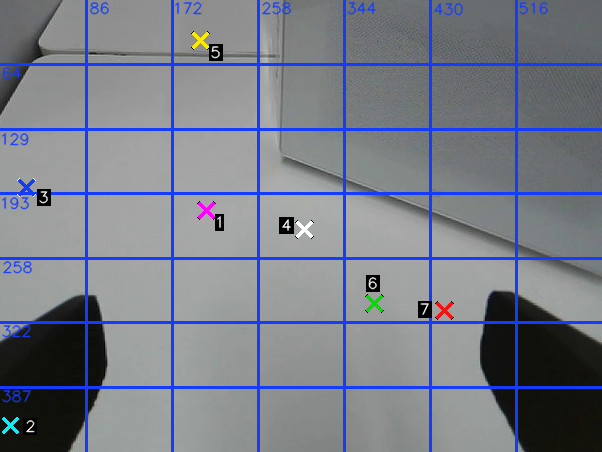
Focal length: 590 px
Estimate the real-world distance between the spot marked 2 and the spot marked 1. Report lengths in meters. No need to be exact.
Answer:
0.36 m
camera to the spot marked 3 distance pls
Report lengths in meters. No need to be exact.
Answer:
0.45 m
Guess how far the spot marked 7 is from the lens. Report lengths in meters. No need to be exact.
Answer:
0.38 m
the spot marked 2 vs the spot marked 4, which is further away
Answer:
The spot marked 4
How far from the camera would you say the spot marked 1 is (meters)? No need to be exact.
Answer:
0.44 m
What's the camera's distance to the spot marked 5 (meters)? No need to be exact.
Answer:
0.64 m
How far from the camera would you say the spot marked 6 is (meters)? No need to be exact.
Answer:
0.38 m
